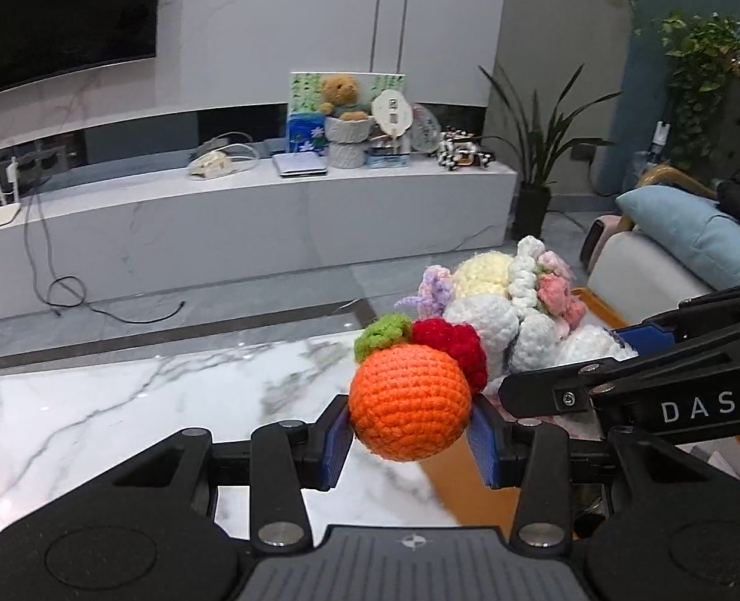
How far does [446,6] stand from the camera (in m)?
1.284

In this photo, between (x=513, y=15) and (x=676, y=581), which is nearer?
(x=676, y=581)

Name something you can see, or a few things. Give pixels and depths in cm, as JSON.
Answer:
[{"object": "marble tabletop", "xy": [115, 413], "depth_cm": 39.3}, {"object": "crocheted orange", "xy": [408, 405], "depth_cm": 12.4}]

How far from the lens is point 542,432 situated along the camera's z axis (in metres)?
0.096

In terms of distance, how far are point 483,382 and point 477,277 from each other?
0.063 metres

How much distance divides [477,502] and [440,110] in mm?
1502

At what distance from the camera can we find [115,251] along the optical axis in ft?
3.730

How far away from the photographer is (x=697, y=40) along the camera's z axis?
1431 millimetres

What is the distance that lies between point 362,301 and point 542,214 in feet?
2.761

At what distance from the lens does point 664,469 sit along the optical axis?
0.074 m

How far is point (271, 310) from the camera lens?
1233 millimetres

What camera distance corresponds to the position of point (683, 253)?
692mm

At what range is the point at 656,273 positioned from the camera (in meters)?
0.751

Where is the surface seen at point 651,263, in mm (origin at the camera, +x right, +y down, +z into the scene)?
(565, -76, 766)

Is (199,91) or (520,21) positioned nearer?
(199,91)

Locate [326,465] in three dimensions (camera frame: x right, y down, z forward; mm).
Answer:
(-11, 40, 104)

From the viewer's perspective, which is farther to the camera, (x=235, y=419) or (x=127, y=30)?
(x=127, y=30)

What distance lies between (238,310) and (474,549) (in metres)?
1.231
